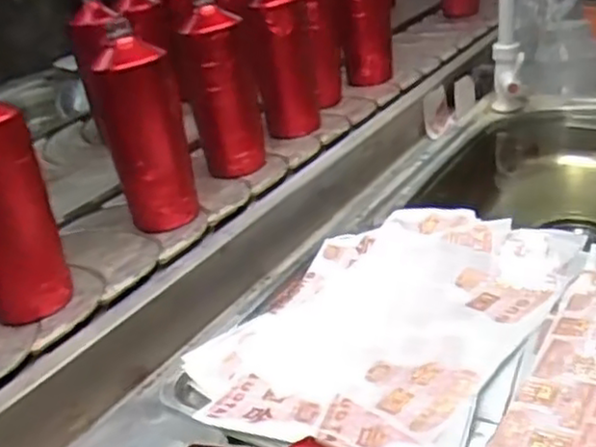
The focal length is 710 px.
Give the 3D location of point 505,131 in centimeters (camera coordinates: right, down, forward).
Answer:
(30.2, -13.4, 104.1)

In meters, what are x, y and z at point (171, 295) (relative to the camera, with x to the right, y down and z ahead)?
(-0.115, 0.066, 0.641)

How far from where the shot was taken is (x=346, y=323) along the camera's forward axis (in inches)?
23.20

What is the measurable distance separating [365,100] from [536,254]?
52.2cm

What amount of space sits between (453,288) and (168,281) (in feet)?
0.831

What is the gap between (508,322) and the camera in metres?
0.560

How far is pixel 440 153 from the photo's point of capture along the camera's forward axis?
913mm

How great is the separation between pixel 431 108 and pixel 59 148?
570 mm

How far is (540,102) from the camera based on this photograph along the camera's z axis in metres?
1.081

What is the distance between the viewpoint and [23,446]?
53.3 centimetres

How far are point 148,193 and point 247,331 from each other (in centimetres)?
22.6

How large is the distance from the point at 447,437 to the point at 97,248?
0.445 meters

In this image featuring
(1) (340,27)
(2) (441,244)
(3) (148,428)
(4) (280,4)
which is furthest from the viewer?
(1) (340,27)

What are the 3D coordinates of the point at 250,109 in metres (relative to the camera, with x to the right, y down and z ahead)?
(-0.060, -0.145, 0.898)

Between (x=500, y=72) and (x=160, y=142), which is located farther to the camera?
(x=500, y=72)

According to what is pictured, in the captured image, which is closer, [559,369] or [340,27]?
[559,369]

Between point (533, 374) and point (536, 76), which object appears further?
point (536, 76)

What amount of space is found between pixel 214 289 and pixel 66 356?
182 millimetres

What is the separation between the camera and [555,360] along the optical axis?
50.8 centimetres

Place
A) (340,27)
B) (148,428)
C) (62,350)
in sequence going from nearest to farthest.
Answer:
(148,428) < (62,350) < (340,27)

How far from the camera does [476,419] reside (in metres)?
0.467

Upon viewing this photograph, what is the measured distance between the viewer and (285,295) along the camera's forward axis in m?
0.641

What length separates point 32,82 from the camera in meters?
1.615
